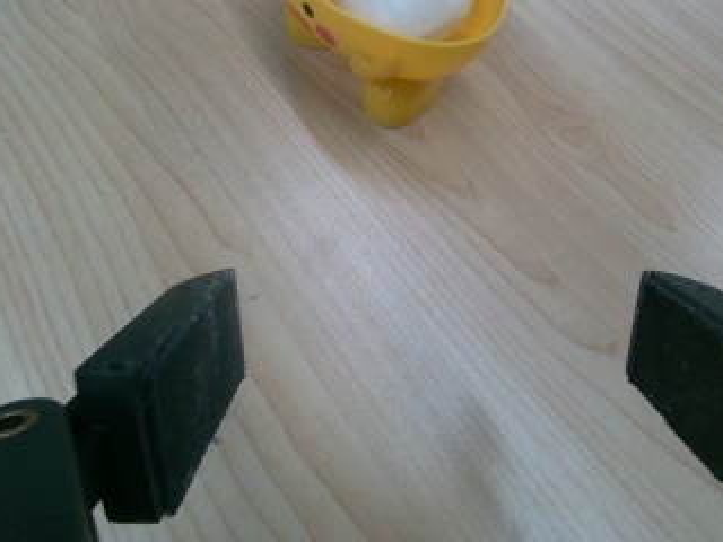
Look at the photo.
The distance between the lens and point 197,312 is 0.083 m.
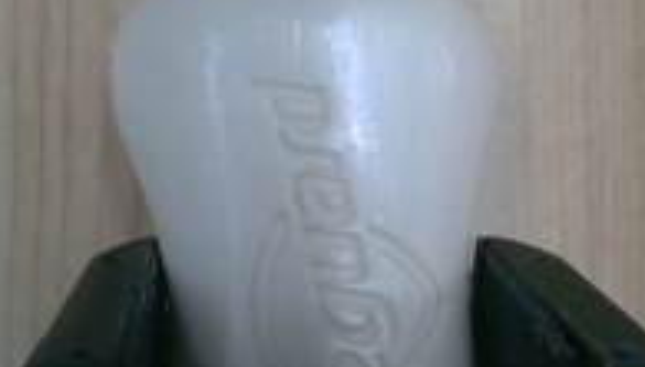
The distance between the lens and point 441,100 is 0.084 m.
